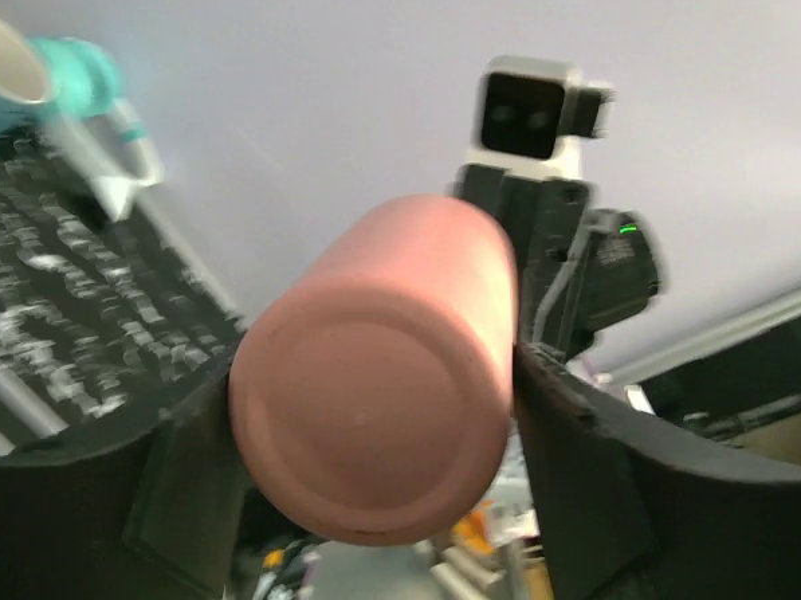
[request] Suppose the light blue cup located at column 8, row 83 were placed in the salmon-pink tumbler's spot. Would it appear larger in the camera image than it does now?
[reply] Yes
[request] Which way, leftward or rightward in the camera's view, must the salmon-pink tumbler be slid to knock into the light blue cup?
[reply] Leftward
[request] If the image were flipped top-to-bottom, would the light blue cup lie to the left or right of the salmon-pink tumbler?
[reply] Left
[request] Suppose one were moved onto the camera's line of sight to the other, both keeping their distances. Which of the light blue cup or the salmon-pink tumbler would be blocked?
[reply] The light blue cup
